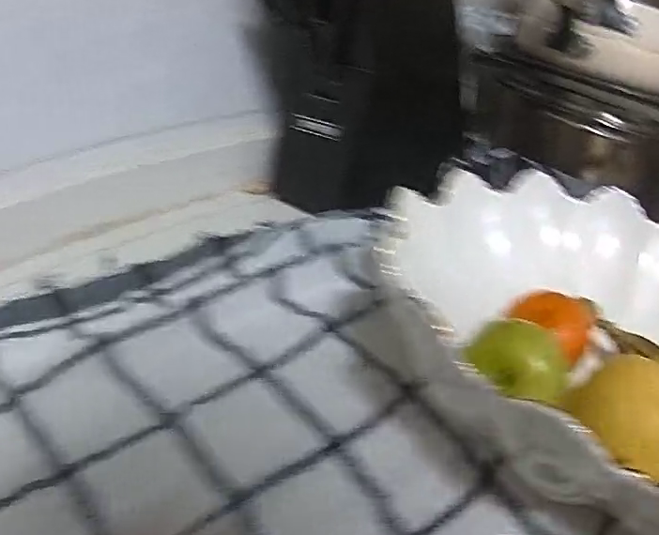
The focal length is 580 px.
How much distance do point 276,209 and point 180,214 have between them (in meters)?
0.075

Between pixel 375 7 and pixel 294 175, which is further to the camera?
pixel 294 175

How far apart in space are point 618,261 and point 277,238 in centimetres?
23.0

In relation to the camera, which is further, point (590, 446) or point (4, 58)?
point (4, 58)

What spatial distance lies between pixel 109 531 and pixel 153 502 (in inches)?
0.85

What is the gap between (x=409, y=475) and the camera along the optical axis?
22.6 cm

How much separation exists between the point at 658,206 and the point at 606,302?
10.04 inches

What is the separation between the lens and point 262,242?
14.81 inches

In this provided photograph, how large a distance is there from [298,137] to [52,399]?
27.5 cm

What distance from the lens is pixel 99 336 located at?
29.2 centimetres

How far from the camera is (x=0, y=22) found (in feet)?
1.018

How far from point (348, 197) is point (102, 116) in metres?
0.191

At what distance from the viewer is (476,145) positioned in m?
0.514

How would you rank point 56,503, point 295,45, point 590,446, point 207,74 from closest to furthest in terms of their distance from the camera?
1. point 590,446
2. point 56,503
3. point 295,45
4. point 207,74

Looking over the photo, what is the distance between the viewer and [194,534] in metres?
0.192

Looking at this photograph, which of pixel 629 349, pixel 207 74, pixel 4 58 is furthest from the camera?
pixel 207 74

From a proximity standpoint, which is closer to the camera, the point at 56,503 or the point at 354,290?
the point at 56,503

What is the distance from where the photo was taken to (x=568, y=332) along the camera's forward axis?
0.257 m

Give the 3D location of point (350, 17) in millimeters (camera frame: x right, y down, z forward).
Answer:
(14, -170, 363)

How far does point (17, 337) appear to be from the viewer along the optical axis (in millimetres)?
286

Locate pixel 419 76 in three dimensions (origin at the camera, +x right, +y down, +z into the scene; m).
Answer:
(0.066, -0.146, 0.418)

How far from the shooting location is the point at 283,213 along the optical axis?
0.450 meters

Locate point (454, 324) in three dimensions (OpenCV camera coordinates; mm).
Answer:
(67, 29, 303)
